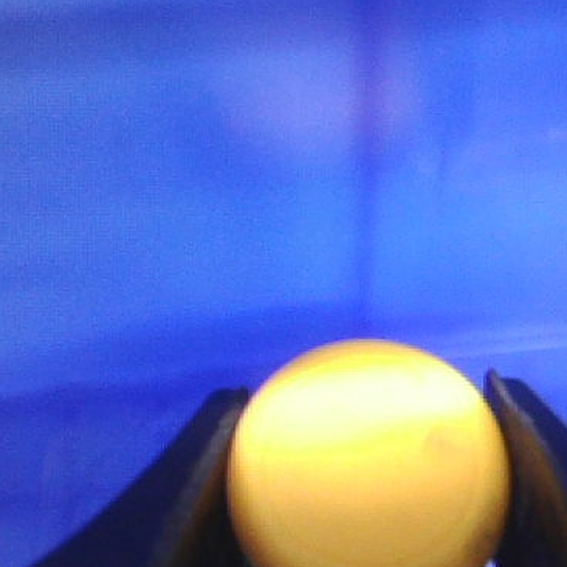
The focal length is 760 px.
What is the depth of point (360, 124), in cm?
9.8
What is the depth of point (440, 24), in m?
0.09
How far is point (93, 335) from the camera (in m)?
0.16
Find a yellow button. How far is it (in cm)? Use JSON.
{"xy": [369, 470], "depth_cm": 9.1}
